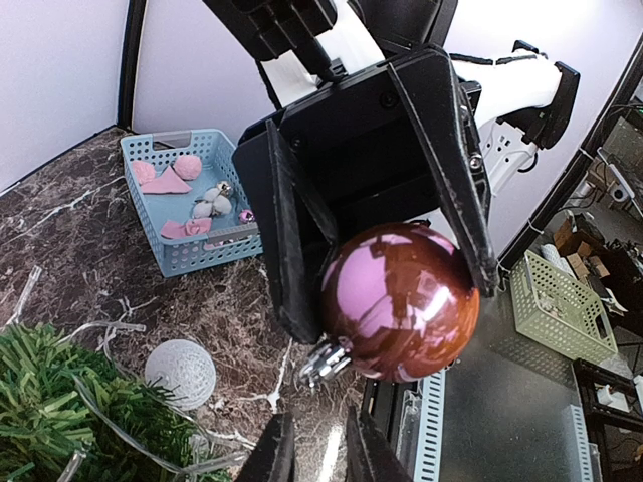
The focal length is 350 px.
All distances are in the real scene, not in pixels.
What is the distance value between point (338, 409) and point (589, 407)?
0.578 metres

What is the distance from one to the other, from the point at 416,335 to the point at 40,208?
63.1 centimetres

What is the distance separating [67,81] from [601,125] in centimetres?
107.7

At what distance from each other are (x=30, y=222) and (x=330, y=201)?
0.554 meters

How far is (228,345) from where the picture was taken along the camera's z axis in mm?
422

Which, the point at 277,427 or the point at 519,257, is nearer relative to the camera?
the point at 277,427

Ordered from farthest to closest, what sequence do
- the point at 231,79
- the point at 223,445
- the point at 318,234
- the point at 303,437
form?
the point at 231,79, the point at 303,437, the point at 223,445, the point at 318,234

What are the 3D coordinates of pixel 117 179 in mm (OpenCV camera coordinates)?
(-376, -121, 580)

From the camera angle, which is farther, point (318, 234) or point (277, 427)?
point (318, 234)

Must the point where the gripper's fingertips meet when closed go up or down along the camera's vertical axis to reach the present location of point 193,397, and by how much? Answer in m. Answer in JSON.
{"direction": "down", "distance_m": 0.045}

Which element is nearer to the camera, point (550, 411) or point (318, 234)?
point (318, 234)

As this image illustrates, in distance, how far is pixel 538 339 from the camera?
604mm

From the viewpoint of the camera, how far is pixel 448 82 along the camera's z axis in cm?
9.7

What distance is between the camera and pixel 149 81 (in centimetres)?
71.4

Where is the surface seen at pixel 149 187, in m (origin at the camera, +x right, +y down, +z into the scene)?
(-0.298, -0.100, 0.574)

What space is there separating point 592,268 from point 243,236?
140.27 inches

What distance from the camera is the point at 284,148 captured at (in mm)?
129

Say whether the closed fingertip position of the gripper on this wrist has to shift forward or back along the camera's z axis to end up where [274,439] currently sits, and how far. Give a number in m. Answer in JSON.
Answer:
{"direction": "back", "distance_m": 0.018}

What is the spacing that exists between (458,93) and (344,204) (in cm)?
6.9

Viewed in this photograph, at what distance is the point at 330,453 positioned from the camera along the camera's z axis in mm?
354

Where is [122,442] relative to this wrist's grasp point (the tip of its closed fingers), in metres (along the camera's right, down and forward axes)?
(-0.073, 0.019, 0.006)

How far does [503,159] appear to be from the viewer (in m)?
0.415

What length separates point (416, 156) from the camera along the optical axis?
13.6cm

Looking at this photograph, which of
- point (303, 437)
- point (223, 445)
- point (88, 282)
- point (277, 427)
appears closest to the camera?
point (277, 427)

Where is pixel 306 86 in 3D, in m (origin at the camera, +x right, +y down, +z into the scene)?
(-0.003, -0.068, 0.141)

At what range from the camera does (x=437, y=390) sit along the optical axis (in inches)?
18.15

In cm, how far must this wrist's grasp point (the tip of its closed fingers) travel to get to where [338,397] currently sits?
35.4
